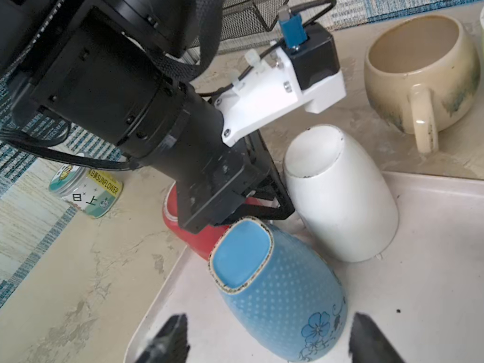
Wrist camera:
Query: To get the white mug located at (340, 194) onto the blue mug located at (281, 298), is the required image direction down or up?
Result: down
Query: Moving right, would the white mug located at (340, 194) be retreating from the gripper?
Result: yep
Query: Will the fingertips stop short of the white mug located at (340, 194) if the gripper is pushed forward 0.35 m?
Result: nope
Query: Would moving the gripper ahead by 0.13 m leave its fingertips short of the blue mug located at (281, 298)?
Result: nope
